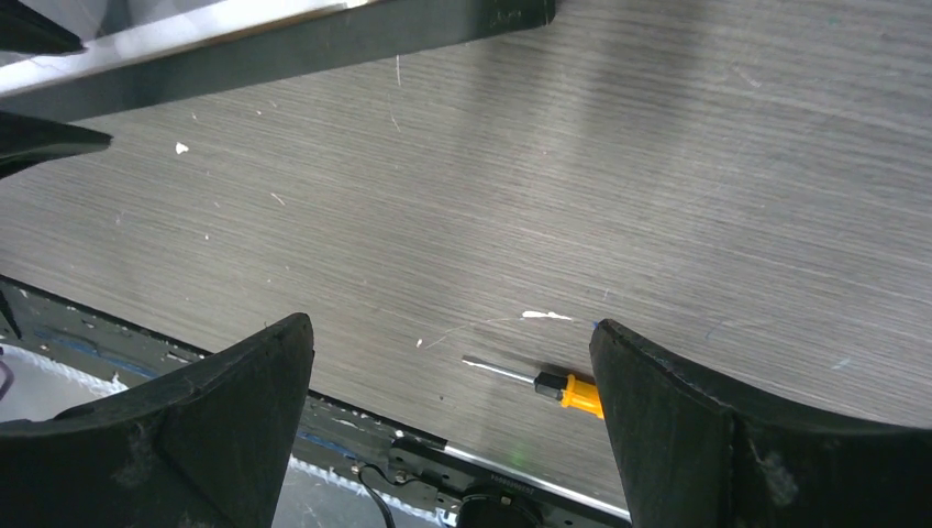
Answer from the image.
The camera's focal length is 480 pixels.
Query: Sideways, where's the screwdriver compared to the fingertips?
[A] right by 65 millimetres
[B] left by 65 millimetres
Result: A
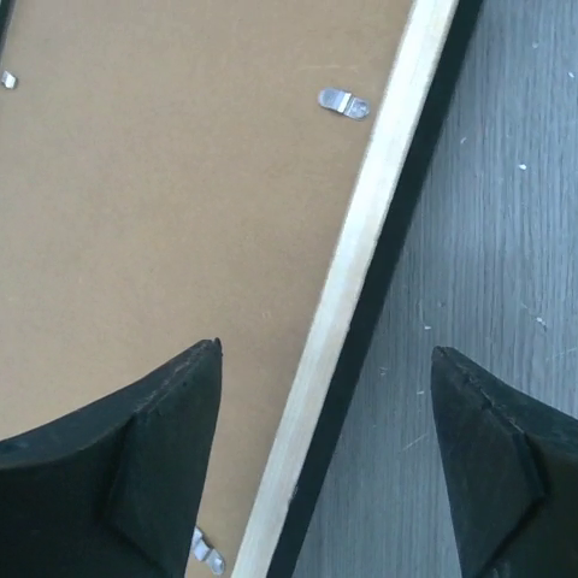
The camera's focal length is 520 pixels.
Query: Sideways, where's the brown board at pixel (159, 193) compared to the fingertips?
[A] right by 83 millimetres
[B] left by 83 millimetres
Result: B
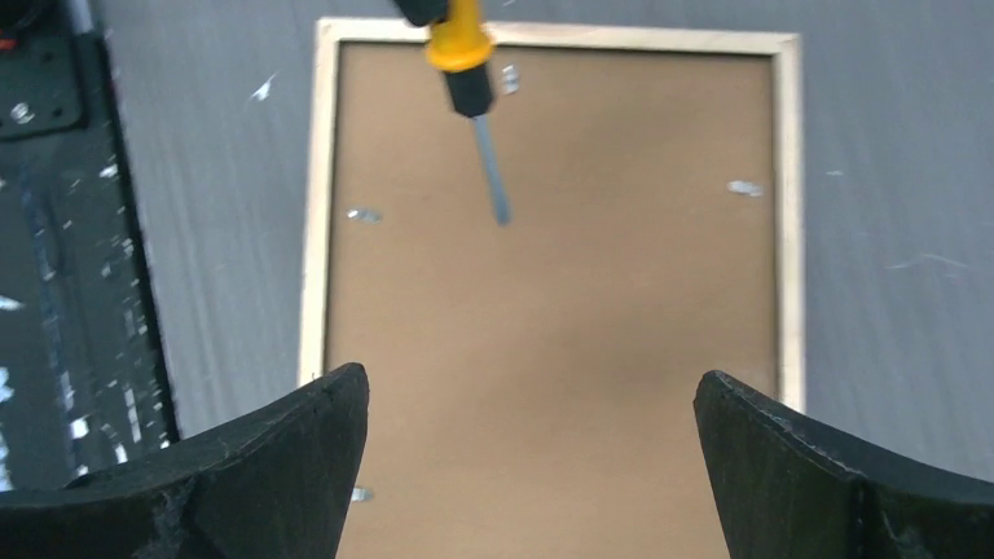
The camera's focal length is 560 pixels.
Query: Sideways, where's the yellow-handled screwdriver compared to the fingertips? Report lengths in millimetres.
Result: Left by 19 millimetres.
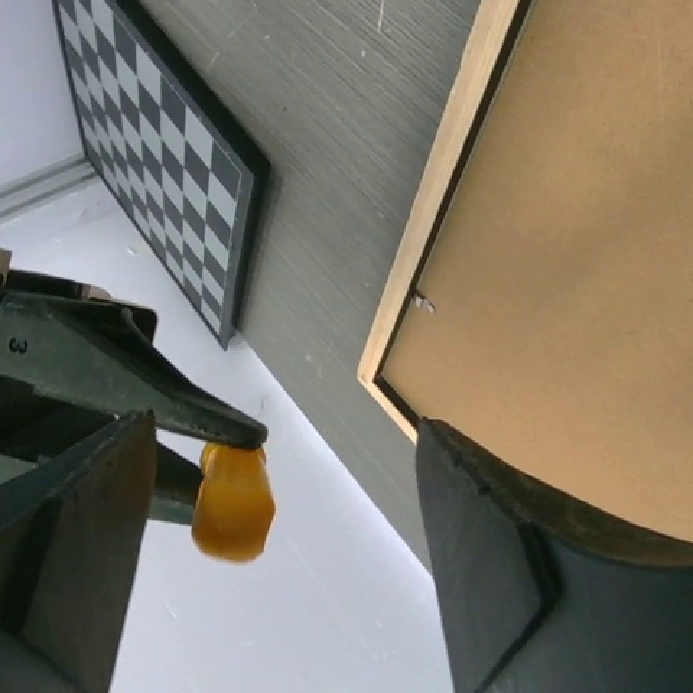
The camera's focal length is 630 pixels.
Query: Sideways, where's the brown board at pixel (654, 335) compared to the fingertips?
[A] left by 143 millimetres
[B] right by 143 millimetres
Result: B
